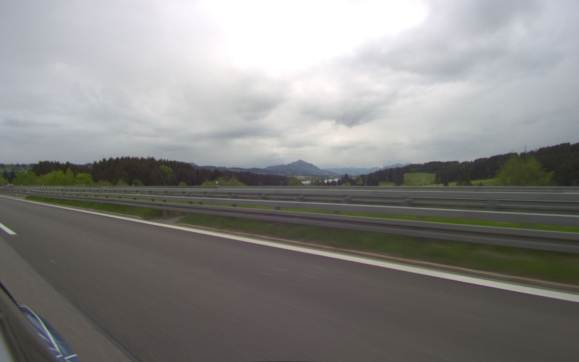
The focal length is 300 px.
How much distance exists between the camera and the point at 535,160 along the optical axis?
2269 cm

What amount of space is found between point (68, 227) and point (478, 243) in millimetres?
12669

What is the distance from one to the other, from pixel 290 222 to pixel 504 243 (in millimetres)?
4625

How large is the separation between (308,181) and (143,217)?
81.6 ft

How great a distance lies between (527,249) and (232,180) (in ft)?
145

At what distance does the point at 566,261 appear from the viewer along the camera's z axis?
4.65 metres

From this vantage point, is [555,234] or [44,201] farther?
[44,201]

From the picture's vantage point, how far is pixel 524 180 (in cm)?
2271

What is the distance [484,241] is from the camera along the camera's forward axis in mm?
5126

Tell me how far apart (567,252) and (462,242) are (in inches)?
55.0

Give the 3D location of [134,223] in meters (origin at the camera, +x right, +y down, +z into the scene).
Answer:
(-5.96, 1.69, 11.96)

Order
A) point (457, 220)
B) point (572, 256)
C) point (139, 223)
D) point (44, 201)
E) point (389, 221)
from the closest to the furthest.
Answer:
point (572, 256)
point (457, 220)
point (389, 221)
point (139, 223)
point (44, 201)

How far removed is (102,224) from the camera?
11.8m

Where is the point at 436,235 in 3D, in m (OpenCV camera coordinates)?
(2.85, 1.01, 5.67)

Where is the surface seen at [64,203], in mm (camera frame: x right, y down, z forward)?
(-16660, 1715, 22704)

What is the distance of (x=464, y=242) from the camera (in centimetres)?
530

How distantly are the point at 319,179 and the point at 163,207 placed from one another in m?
24.9

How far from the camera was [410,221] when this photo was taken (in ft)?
23.4

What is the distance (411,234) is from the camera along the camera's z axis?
586cm

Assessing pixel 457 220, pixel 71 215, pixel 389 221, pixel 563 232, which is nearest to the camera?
pixel 563 232

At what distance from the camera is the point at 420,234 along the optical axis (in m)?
5.83

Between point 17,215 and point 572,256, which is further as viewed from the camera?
point 17,215

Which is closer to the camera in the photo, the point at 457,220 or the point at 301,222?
the point at 457,220
